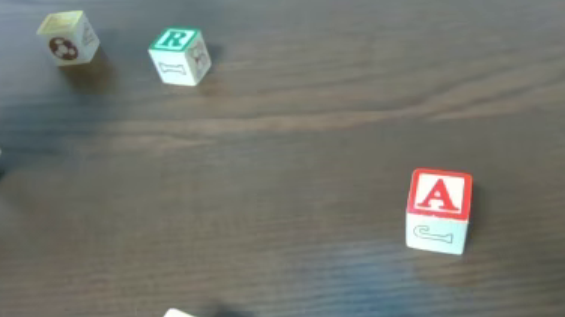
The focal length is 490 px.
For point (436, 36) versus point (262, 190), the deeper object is point (436, 36).
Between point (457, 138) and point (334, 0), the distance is 194 millimetres.
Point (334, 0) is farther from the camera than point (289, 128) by 102 millimetres.
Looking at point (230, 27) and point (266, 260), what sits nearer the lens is point (266, 260).
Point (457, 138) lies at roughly 292 millimetres from the camera.
